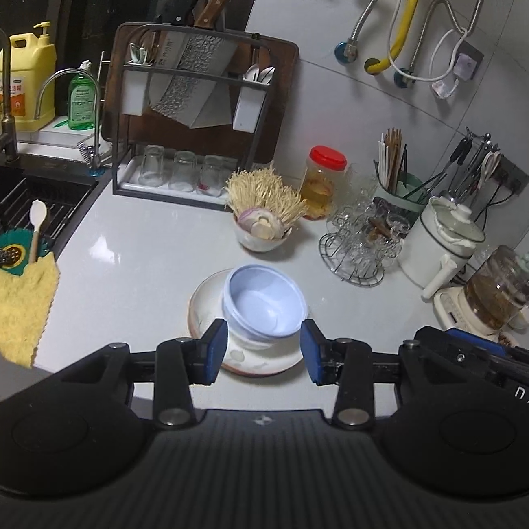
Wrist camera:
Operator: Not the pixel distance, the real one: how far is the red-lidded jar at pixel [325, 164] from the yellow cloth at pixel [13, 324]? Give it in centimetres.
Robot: 70 centimetres
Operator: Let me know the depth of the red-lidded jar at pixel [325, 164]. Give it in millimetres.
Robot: 679 millimetres
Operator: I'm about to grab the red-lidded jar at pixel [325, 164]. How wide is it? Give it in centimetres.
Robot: 8 centimetres
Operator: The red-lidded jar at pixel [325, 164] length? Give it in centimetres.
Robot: 18 centimetres
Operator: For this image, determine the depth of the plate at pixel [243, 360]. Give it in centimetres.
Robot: 41 centimetres
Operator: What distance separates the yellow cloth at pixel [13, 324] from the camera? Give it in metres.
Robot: 0.34 metres
